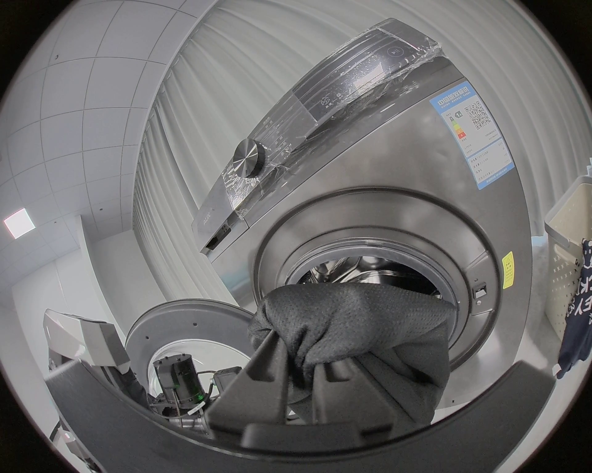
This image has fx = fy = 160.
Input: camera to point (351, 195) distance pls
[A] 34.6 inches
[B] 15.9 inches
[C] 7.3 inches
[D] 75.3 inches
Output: [C]
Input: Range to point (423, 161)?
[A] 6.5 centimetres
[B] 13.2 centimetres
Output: [B]
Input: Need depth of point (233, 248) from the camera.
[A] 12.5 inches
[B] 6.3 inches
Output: [A]
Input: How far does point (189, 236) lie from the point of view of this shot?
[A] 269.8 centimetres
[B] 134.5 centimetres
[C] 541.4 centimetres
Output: [B]
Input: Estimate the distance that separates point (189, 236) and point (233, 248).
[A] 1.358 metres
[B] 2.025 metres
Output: [A]
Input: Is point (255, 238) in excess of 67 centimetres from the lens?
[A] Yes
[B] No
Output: [B]
